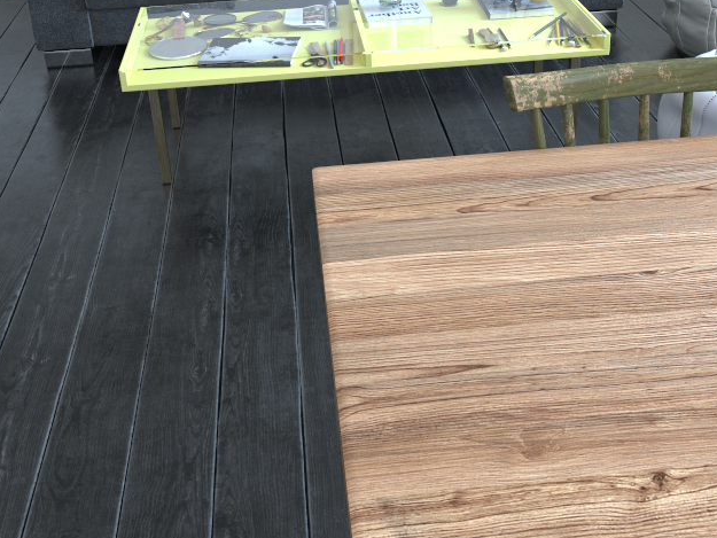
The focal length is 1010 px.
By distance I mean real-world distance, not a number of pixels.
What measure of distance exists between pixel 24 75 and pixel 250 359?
2.20 m

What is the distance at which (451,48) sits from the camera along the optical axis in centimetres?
294

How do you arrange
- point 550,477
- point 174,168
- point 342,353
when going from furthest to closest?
point 174,168, point 342,353, point 550,477

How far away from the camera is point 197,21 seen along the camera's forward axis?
1191cm

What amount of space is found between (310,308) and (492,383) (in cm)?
144

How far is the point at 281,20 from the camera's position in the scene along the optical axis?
39.5ft

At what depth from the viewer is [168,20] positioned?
1194 centimetres

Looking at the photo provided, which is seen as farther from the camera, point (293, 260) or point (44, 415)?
point (293, 260)

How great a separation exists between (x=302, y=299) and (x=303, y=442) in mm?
493

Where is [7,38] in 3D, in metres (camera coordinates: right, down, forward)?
(-1.53, -1.01, 4.36)

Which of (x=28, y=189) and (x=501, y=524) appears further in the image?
(x=28, y=189)

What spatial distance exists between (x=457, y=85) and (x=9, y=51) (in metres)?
1.93

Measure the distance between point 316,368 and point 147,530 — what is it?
1.78 feet

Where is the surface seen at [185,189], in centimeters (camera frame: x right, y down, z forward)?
(-52, -24, 302)

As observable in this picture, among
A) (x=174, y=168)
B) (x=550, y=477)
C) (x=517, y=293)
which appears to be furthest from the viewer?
(x=174, y=168)

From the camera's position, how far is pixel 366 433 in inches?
38.8

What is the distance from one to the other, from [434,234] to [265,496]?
2.71 feet

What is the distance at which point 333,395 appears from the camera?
2171 mm

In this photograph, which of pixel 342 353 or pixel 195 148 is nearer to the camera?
pixel 342 353

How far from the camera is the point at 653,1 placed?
4376 millimetres

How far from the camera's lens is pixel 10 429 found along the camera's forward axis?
2123mm

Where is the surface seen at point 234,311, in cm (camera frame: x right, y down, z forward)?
(-30, 10, 246)

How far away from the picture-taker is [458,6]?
1210cm
